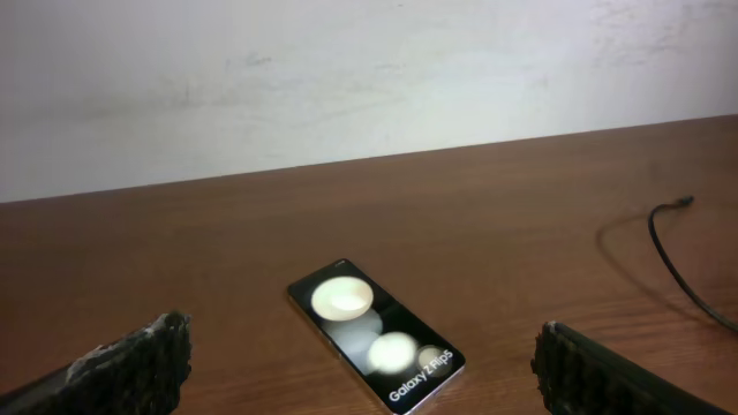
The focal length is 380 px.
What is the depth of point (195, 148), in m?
0.584
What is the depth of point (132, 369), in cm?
7.2
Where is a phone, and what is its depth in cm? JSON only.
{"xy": [404, 359], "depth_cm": 28.5}
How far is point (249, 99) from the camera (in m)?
0.561
